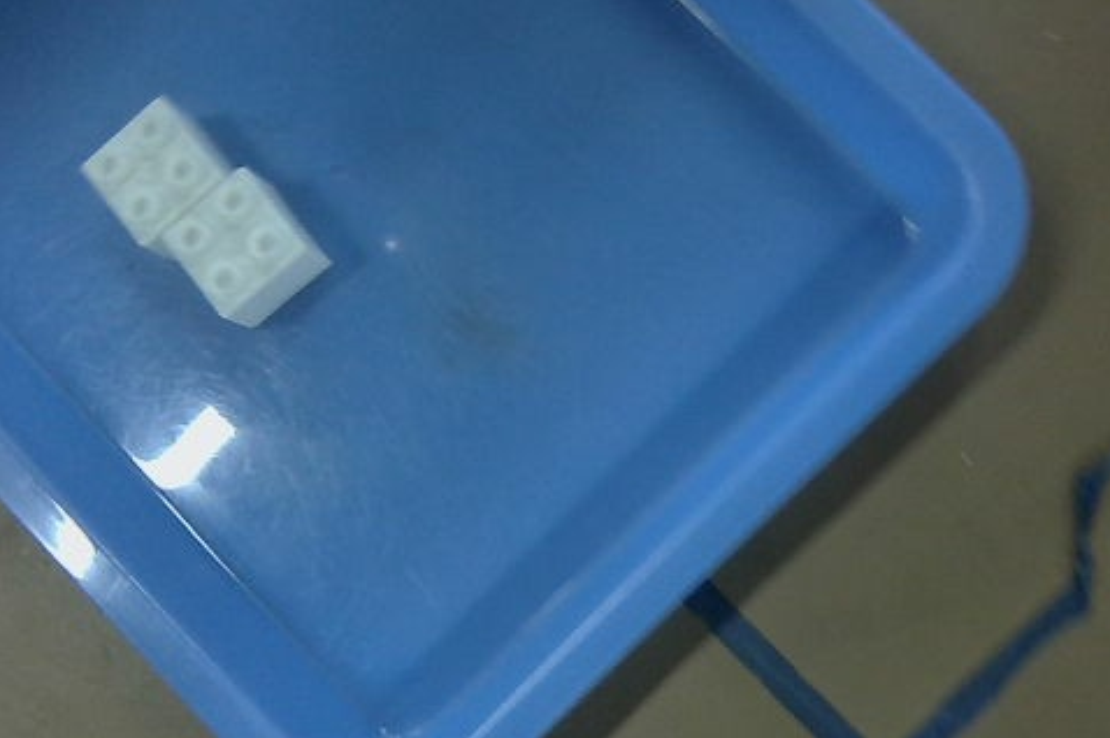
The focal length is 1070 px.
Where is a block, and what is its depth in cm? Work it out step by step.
Pixel: (242, 247)
Edge pixels: (202, 200), (286, 299)
Size in pixels = sqrt((286 - 202)^2 + (299 - 200)^2) = 130 px
Physical size ≈ 3.6 cm
Depth = focal length * physical size / size in pixels = 1070 * 3.6 / 130 = 29.6 cm
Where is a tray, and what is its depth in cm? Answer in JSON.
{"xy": [644, 200], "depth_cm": 31.9}
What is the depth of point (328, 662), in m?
0.33
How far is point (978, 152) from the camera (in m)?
0.28
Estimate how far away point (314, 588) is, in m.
0.33
